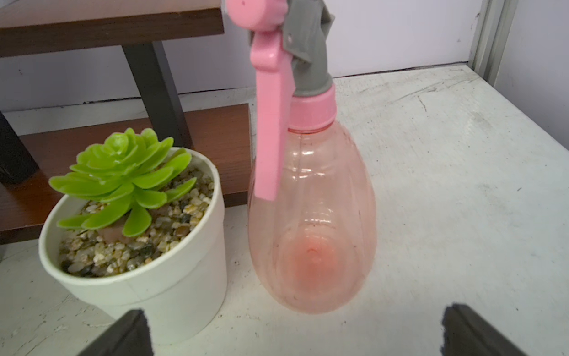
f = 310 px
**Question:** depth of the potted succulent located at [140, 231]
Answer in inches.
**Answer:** I'd estimate 5.9 in.

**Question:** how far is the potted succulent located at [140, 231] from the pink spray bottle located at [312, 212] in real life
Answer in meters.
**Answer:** Somewhere around 0.084 m.

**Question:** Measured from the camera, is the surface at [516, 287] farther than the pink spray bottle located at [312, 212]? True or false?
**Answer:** True.

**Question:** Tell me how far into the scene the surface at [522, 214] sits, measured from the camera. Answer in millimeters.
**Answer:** Depth: 253 mm.

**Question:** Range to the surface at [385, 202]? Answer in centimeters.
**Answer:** 27.3 cm or so.

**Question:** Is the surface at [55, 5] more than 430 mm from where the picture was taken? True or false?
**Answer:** False.

